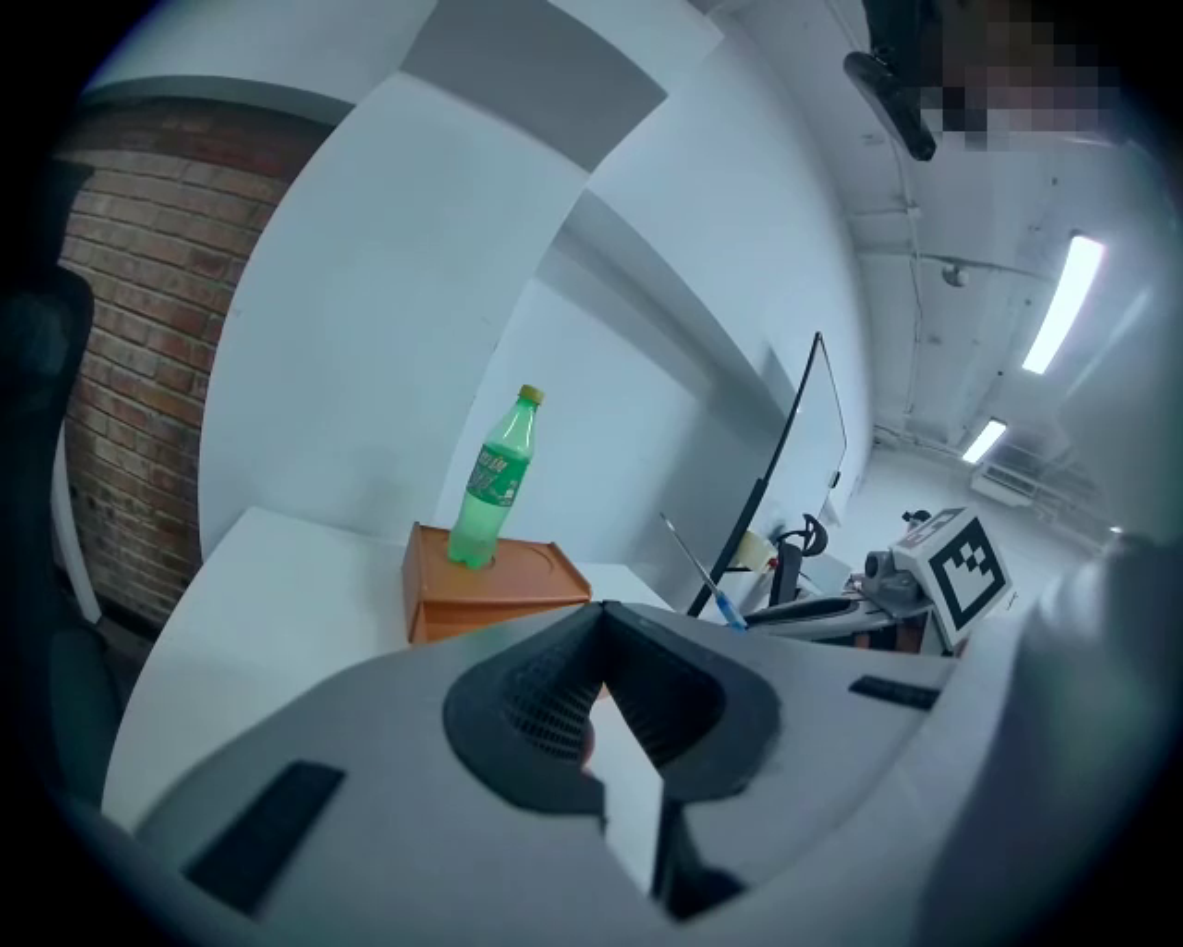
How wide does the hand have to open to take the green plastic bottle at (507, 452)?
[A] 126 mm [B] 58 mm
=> [B] 58 mm
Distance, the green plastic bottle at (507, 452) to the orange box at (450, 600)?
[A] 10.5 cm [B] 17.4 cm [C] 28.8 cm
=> [B] 17.4 cm
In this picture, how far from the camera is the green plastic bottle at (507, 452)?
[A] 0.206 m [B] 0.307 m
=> [B] 0.307 m
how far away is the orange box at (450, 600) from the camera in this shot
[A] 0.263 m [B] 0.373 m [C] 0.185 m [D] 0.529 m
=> [A] 0.263 m
